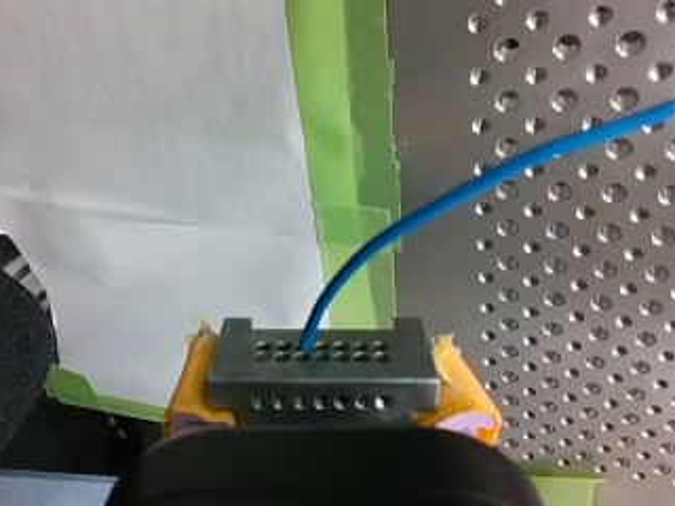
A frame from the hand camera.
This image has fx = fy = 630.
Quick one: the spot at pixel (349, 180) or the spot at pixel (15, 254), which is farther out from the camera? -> the spot at pixel (15, 254)
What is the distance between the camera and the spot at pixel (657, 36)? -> 8.6 inches
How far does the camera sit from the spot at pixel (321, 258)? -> 13.2 inches
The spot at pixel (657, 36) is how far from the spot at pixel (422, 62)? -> 3.1 inches
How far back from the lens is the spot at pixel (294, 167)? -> 12.0 inches
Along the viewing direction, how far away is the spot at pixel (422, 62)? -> 9.8 inches
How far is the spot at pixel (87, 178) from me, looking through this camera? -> 14.9 inches
